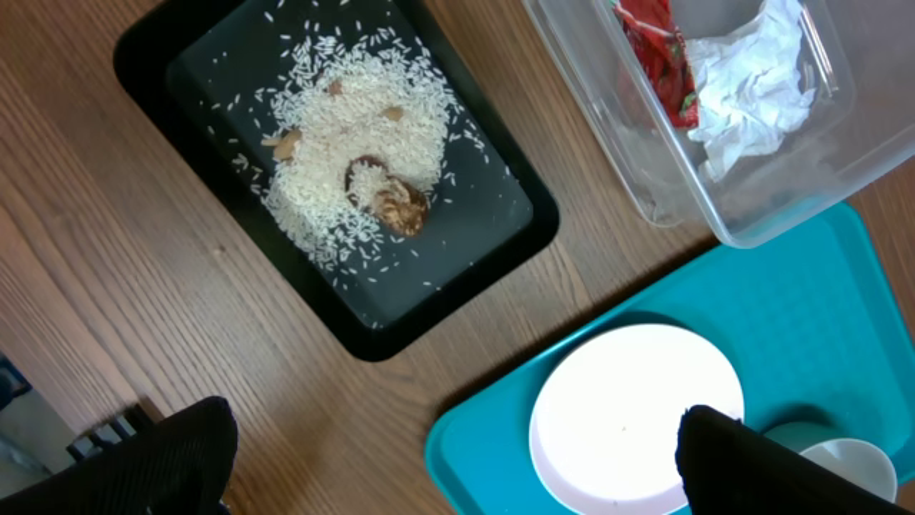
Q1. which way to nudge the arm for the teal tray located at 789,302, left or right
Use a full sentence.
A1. The teal tray located at 789,302 is positioned to the gripper's right.

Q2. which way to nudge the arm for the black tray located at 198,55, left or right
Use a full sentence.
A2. The black tray located at 198,55 is positioned to the gripper's left.

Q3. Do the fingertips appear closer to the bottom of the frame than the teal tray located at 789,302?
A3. Yes.

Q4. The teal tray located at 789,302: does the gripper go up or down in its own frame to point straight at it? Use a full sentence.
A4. In the tool frame, pointing straight at the teal tray located at 789,302 requires the gripper to move down.

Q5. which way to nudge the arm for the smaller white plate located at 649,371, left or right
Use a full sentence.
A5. The smaller white plate located at 649,371 is positioned to the gripper's right.

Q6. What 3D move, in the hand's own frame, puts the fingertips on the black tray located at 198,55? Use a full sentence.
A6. In gripper coordinates, the offset from the fingertips to the black tray located at 198,55 is 18.3 cm left, 5.9 cm up and 27.9 cm forward.

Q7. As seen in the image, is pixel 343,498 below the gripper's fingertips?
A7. Yes.

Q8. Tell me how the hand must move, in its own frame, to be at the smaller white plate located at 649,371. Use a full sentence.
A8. The fingertips will meet the smaller white plate located at 649,371 after a gripper-frame move of 16.4 cm right, 19.2 cm down and 24.7 cm forward.

